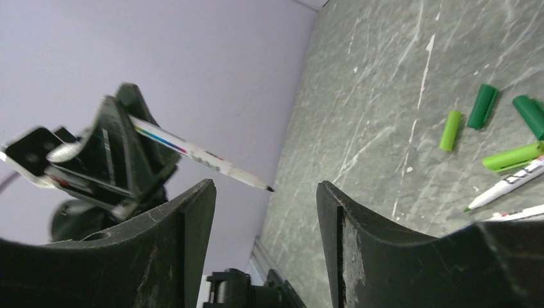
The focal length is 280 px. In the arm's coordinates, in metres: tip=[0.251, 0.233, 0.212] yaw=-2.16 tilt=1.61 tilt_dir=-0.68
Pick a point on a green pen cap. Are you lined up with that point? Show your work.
Green pen cap: pixel (488, 93)
Spot straight below the gripper: (525, 256)
Gap right in the picture ≈ 0.059 m, after correcting for the viewing angle (in raw pixels, the point is left of the landing spot)
Gap up in the picture ≈ 0.128 m
Picture right, in the arm's axes = (cos(yaw), sin(yaw)) = (cos(-2.16), sin(-2.16)) = (-0.556, -0.831)
Picture up, in the arm's axes = (-sin(yaw), cos(yaw)) = (0.831, -0.556)
Move = gap right · picture right + gap up · picture up = 0.059 · (-0.556, -0.831) + 0.128 · (0.831, -0.556) = (0.074, -0.120) m
New position = tip + move = (0.251, 0.233) + (0.074, -0.120) = (0.325, 0.113) m
Length of the move = √(0.074² + (-0.120)²) = 0.141 m
Lined up (within 0.02 m)? 0.141 ≥ 0.02, so no
